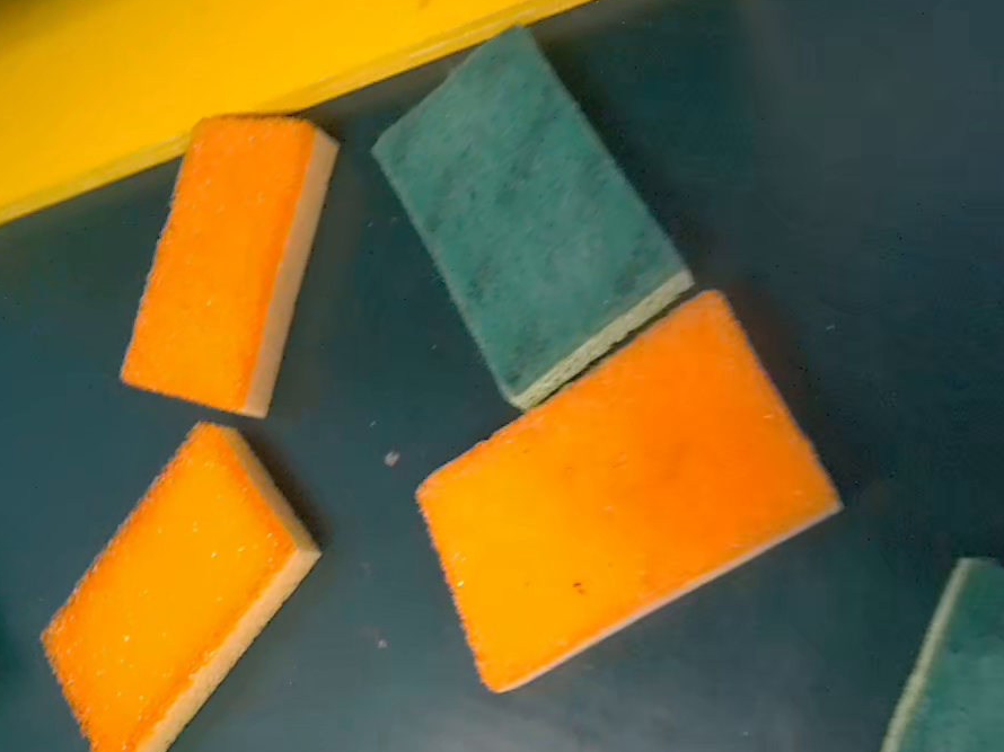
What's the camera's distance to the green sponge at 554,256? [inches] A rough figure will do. 10 inches
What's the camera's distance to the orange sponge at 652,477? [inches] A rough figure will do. 9 inches
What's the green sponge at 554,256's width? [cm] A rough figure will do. 7 centimeters
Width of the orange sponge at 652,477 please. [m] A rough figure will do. 0.07 meters
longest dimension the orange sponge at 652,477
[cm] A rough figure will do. 11 centimeters
